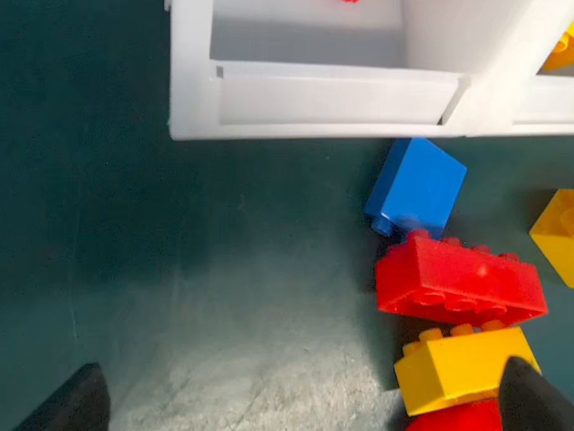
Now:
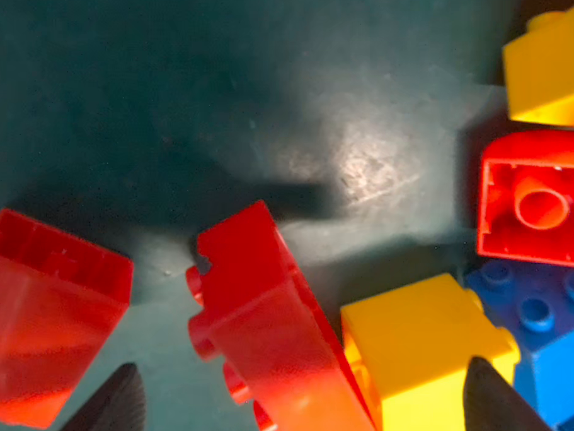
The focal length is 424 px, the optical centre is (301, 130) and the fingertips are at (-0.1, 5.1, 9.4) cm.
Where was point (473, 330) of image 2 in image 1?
out of view
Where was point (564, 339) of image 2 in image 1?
out of view
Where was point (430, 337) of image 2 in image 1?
out of view
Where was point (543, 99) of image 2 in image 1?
[416, 405]
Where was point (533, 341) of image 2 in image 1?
out of view
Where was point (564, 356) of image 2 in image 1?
out of view
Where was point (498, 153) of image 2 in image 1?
out of view
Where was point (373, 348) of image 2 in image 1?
out of view
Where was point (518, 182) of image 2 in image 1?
out of view
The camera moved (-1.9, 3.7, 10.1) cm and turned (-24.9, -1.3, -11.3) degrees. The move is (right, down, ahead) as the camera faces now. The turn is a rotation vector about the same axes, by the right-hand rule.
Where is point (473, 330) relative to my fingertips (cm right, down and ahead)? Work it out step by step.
Match in image 1: out of view, so can't triangulate
Estimated depth: about 11.8 cm
Right of the camera: about 4.8 cm
Down from the camera: about 5.2 cm
Offset = (right, down, depth) - fingertips = (4.8, 5.2, 11.8) - (-0.1, 5.1, 9.4) = (4.9, 0.1, 2.4) cm
Is that point where the fingertips would close? no
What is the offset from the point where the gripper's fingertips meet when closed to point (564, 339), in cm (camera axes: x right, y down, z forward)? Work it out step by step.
Match in image 1: out of view, so can't triangulate
Estimated depth: about 11.7 cm
Right of the camera: about 7.3 cm
Down from the camera: about 5.4 cm
Offset = (right, down, depth) - fingertips = (7.3, 5.4, 11.7) - (-0.1, 5.1, 9.4) = (7.4, 0.3, 2.3) cm
Is that point where the fingertips would close? no
